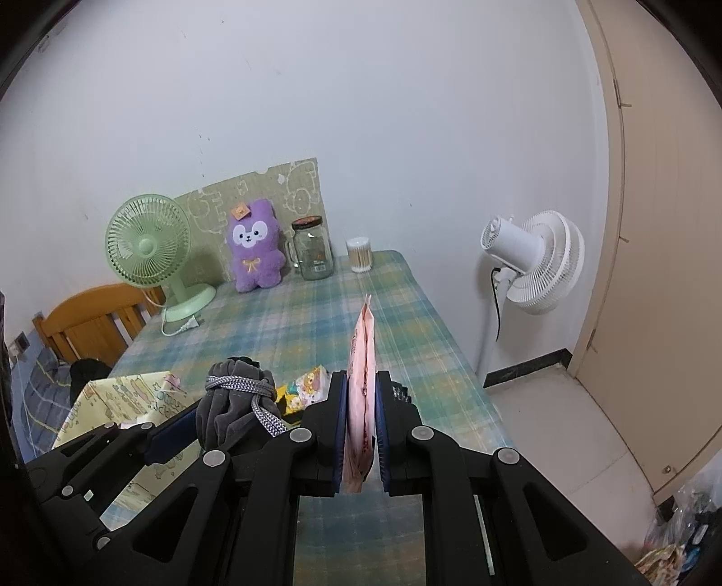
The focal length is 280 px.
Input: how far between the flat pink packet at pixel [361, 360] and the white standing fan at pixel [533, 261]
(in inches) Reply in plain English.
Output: Straight-line distance, the flat pink packet at pixel [361, 360] to the white standing fan at pixel [533, 261]: 26.0 inches.
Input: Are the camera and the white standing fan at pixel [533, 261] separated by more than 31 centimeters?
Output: yes
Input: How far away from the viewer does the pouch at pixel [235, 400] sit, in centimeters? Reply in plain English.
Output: In camera coordinates, the pouch at pixel [235, 400] has a depth of 13.0 centimeters.
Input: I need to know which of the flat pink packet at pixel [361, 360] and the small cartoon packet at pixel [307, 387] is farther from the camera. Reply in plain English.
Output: Of the flat pink packet at pixel [361, 360] and the small cartoon packet at pixel [307, 387], the one with the larger depth is the small cartoon packet.
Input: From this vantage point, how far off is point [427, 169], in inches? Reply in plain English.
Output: Measured from the camera, point [427, 169] is 25.6 inches away.
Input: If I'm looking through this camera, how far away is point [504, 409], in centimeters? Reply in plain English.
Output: Looking through the camera, point [504, 409] is about 104.0 centimeters away.
